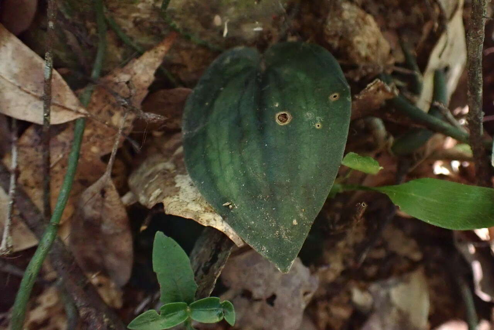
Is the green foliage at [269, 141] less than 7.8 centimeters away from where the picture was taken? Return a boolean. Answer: false
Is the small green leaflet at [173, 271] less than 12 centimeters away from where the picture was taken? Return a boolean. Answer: false
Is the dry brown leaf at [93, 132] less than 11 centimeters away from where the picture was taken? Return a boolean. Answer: false
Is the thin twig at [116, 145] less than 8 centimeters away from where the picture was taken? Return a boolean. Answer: false
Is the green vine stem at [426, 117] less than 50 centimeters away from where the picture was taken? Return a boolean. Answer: true
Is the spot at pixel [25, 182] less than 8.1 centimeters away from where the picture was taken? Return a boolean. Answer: false
